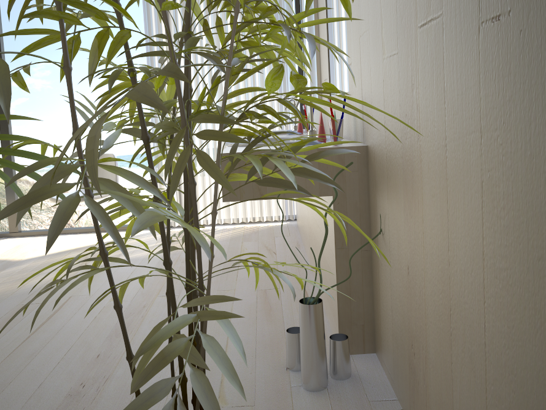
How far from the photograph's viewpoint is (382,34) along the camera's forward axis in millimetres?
1593

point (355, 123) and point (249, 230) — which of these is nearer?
point (355, 123)

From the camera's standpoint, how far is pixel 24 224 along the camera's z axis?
45.6 feet

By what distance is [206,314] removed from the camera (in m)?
0.72

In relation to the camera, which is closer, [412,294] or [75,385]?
[412,294]

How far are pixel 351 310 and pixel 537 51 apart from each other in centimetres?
145

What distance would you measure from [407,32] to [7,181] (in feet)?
3.22

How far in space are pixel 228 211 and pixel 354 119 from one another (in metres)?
2.45

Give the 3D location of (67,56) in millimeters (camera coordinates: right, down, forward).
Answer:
(-282, -204, 736)

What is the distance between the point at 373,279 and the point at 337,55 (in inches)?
44.4

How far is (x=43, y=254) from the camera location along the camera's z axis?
394 centimetres

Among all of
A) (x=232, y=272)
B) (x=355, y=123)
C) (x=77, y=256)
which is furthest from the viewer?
(x=232, y=272)

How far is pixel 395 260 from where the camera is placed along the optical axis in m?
1.64

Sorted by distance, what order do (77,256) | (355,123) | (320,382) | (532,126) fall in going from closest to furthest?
(532,126), (77,256), (320,382), (355,123)

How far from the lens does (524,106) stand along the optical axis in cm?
77

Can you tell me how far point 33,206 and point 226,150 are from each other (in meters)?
13.3

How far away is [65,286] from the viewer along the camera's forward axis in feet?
10.3

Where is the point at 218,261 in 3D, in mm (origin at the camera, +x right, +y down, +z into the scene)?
(-340, 354, 3473)

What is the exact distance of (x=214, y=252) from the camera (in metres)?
3.70

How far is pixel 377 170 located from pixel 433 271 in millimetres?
606

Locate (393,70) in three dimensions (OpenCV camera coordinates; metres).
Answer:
(0.34, -0.37, 1.49)

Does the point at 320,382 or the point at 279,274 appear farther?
the point at 320,382

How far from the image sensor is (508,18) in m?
0.79
